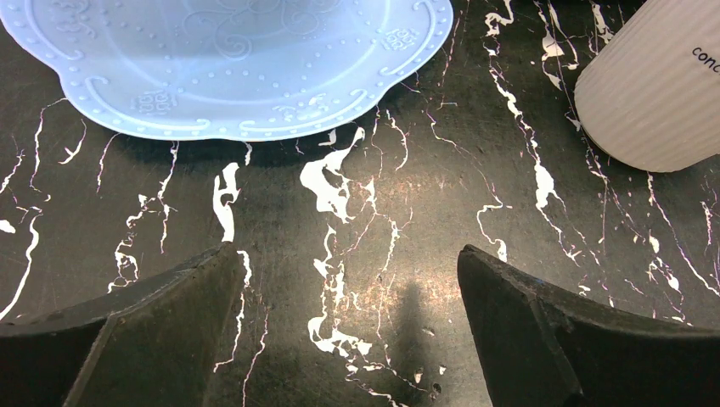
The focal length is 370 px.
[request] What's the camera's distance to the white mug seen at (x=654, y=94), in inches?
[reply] 7.0 in or so.
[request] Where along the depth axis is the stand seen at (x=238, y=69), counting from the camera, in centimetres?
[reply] Roughly 21.8 cm.
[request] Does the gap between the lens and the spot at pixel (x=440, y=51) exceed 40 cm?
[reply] No
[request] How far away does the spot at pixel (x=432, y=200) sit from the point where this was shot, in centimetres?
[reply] Roughly 20.0 cm.
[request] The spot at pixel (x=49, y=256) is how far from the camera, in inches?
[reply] Its depth is about 6.8 in.
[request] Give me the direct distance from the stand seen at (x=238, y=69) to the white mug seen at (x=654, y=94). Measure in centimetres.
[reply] Estimated: 22.2 cm.
